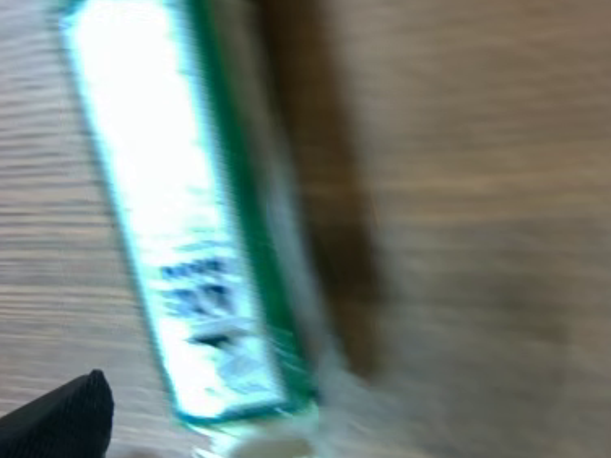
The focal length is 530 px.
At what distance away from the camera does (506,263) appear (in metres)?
0.113

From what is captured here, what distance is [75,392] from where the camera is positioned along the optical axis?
0.294 ft

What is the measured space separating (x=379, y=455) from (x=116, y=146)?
0.319 ft

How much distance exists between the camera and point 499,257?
113 mm

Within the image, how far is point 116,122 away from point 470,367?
9.4 cm

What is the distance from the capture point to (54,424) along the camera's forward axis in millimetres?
84

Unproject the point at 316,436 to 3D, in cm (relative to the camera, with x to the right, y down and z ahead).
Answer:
(0.3, 5.5, 14.2)

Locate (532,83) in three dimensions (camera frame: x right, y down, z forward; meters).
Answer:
(0.046, -0.030, 0.102)

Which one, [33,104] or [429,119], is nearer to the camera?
[429,119]

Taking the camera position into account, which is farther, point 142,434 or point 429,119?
point 142,434

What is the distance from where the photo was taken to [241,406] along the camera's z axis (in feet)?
0.379

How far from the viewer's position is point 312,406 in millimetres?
117

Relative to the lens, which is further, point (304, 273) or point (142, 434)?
point (142, 434)

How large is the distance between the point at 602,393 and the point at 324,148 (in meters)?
0.083

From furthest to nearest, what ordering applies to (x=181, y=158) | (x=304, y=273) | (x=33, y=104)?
(x=33, y=104) > (x=304, y=273) > (x=181, y=158)

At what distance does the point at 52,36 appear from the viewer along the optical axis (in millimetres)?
146

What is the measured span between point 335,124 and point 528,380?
7.4 cm

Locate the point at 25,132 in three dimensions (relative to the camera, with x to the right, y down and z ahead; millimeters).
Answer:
(-78, -28, 157)

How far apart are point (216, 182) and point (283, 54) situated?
38 mm

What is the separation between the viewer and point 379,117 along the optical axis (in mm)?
116

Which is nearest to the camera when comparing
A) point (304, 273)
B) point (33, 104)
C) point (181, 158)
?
point (181, 158)

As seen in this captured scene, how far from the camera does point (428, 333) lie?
0.123 m
